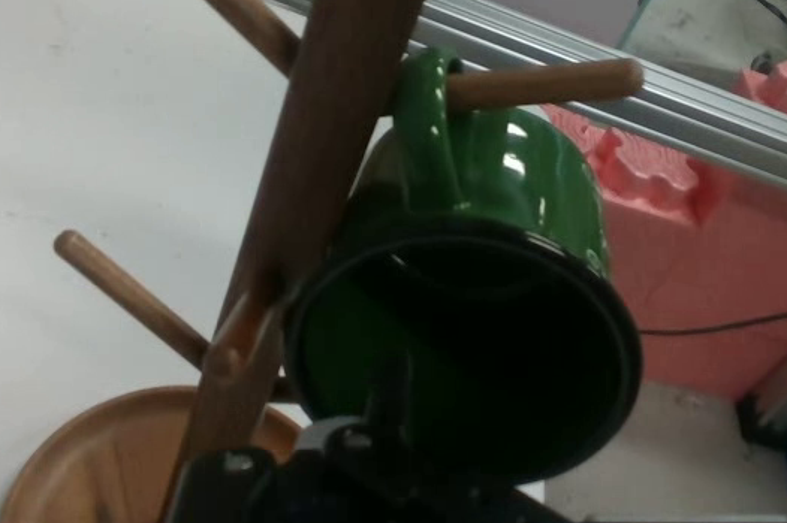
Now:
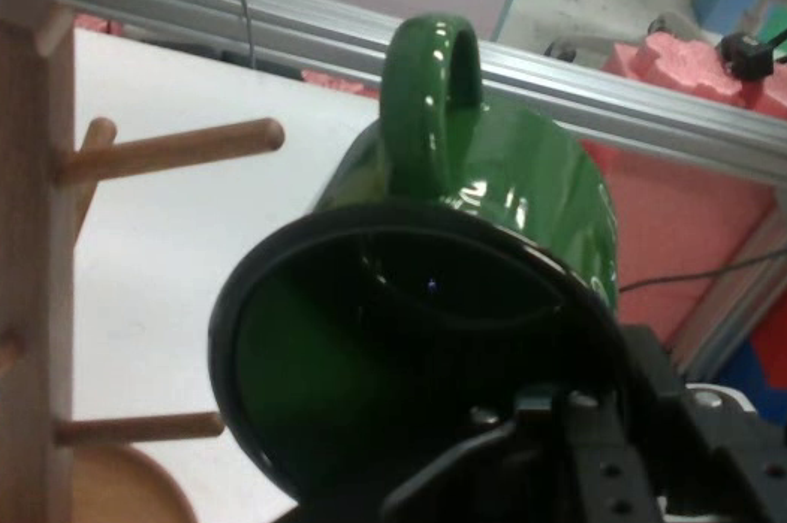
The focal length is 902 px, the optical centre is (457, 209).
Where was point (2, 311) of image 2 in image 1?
[278, 244]
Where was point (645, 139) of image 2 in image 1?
[773, 169]
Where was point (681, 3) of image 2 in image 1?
[786, 41]
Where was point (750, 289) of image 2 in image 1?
out of view
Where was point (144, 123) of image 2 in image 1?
hidden
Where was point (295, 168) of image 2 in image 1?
hidden
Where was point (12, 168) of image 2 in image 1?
[351, 84]
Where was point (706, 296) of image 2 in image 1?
out of view
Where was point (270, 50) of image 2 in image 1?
hidden
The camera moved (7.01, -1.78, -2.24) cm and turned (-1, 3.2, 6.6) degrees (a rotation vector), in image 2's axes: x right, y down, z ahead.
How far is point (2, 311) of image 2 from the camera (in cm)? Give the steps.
In image 1: (278, 244)
Lens distortion: small
With the camera's turn undone = (278, 244) rotated by (1, -3.2, -6.6) degrees = (230, 252)
Shift in x = 230 − 2 = 228 px
Pixels from centre = 230 − 457 = -227 px
Depth = (focal length × move right − pixels from centre × move ahead) ÷ shift = (902 × 7.01 − (-227) × (-2.24)) ÷ 228 = (6323.02 − 508.48) ÷ 228 = 5814.54 ÷ 228 = 25.5 cm
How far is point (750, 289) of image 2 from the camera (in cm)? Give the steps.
In image 1: out of view, so can't triangulate
Depth ≈ 132.0 cm
